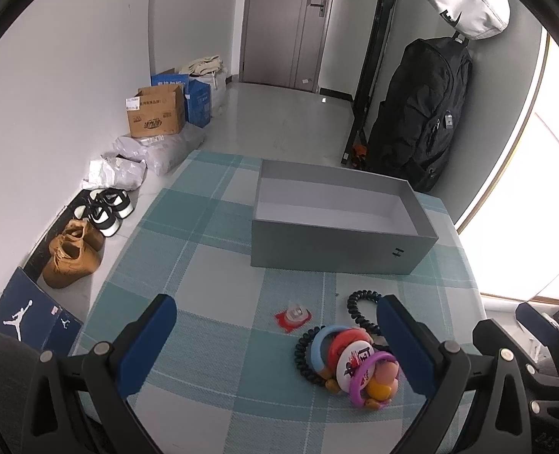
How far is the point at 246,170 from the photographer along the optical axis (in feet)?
1.086

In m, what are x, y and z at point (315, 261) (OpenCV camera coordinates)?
(0.034, 0.032, 0.215)

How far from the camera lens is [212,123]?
1.362 meters

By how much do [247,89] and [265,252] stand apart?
2.277 m

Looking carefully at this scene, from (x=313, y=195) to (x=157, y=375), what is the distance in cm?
24.6

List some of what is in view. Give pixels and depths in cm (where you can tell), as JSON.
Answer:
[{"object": "blue ring", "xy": [316, 346]}, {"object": "red packet", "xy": [293, 316], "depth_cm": 18.0}, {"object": "purple ring", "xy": [367, 376]}, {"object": "blue shoebox lid", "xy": [32, 314]}, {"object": "open grey box", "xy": [336, 247], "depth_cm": 20.0}, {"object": "round white badge", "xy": [354, 361], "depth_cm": 14.2}]

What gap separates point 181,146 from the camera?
99.0 centimetres

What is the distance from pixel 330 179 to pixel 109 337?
278mm

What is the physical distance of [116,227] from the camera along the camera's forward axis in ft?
2.311

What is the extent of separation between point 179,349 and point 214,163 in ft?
0.868

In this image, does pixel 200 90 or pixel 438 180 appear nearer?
pixel 438 180

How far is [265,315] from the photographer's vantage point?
0.190m

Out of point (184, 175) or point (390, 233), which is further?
point (184, 175)

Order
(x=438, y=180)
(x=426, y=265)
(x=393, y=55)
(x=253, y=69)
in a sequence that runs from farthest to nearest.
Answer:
(x=253, y=69) → (x=393, y=55) → (x=438, y=180) → (x=426, y=265)

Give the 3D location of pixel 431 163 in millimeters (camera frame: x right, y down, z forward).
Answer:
(348, -148, 442)

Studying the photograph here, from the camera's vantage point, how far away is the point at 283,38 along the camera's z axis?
1.778 meters

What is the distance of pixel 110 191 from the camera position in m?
0.743

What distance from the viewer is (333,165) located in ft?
3.846
